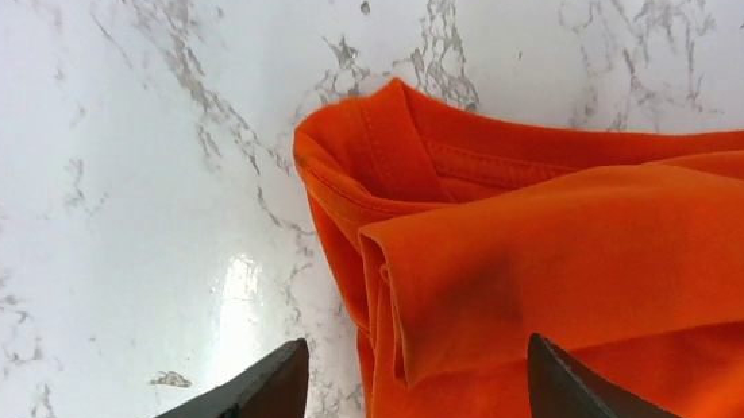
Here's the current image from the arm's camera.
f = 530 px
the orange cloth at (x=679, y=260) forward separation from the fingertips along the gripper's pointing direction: 36 millimeters.
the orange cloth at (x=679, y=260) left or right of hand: Right.
